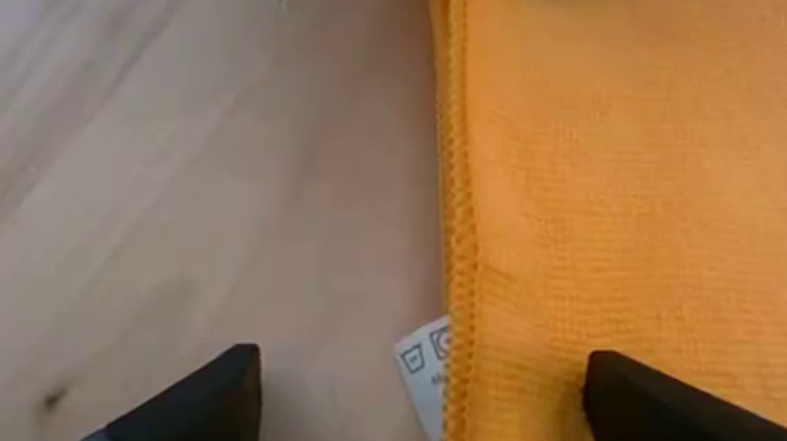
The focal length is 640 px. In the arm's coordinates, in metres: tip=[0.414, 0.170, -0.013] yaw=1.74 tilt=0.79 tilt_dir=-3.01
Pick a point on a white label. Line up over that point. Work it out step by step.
White label: pixel (422, 373)
Spot straight below the gripper: (430, 393)
Error right in the image ≈ -0.001 m
Error up in the image ≈ 0.003 m
Image right, in the arm's axes = (cos(yaw), sin(yaw)) = (cos(1.74), sin(1.74)) = (-0.168, 0.986)
Image up, in the arm's axes = (-sin(yaw), cos(yaw)) = (-0.986, -0.168)
Move = error right · image right + error up · image up = -0.001 · (-0.168, 0.986) + 0.003 · (-0.986, -0.168) = (-0.003, -0.001) m
Goal = tip + move = (0.414, 0.170) + (-0.003, -0.001) = (0.411, 0.169) m
Length of the move = √((-0.003)² + (-0.001)²) = 0.003 m
Lined up before moving (within 0.02 m)? 0.003 < 0.02, so yes
